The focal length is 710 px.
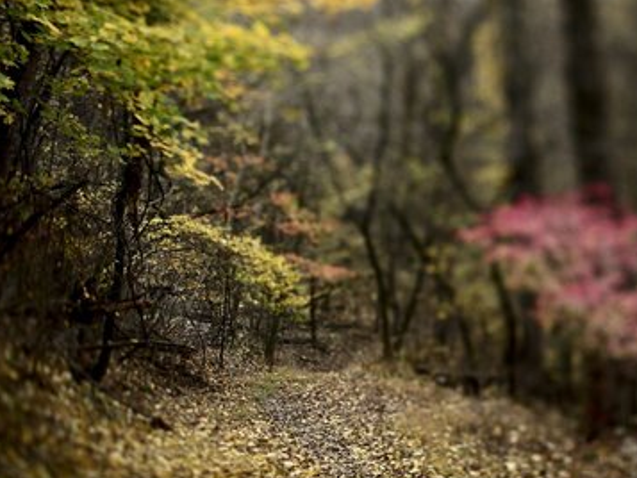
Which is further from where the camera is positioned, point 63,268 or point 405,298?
point 405,298

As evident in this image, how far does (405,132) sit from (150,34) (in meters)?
7.80

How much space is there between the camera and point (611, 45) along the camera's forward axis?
773 inches

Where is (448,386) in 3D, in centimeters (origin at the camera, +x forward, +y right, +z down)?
(660, 118, 134)

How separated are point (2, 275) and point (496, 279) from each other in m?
8.08

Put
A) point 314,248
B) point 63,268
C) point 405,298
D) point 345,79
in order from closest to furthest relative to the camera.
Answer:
point 63,268 < point 314,248 < point 405,298 < point 345,79

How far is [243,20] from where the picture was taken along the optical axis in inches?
244

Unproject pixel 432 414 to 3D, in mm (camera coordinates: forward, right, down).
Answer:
(5560, 874, 1351)

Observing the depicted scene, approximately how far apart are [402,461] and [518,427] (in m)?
3.22

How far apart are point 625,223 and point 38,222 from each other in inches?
354

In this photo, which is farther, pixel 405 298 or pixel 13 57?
pixel 405 298

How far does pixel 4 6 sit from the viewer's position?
4.01 meters

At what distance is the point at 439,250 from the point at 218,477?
5918mm

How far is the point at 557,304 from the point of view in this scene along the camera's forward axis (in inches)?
404

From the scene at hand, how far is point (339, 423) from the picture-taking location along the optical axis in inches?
179

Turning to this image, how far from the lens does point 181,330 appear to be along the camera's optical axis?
4.08m

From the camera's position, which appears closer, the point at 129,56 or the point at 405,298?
the point at 129,56

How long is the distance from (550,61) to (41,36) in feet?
61.3

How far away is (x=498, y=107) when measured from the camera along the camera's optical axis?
52.8ft

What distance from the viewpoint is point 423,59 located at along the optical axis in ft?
46.7

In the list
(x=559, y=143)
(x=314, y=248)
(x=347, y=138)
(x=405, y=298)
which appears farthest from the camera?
(x=559, y=143)

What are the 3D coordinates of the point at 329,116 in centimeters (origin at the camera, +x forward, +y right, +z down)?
(828, 12, -142)

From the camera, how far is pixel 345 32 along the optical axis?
12576 mm
